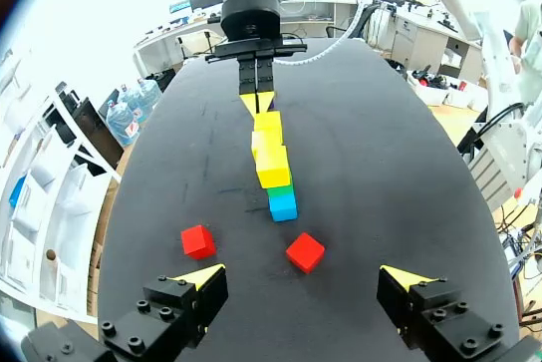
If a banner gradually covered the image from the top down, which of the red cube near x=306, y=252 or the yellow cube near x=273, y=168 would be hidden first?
the yellow cube

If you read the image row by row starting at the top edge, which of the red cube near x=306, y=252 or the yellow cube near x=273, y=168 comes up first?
the yellow cube

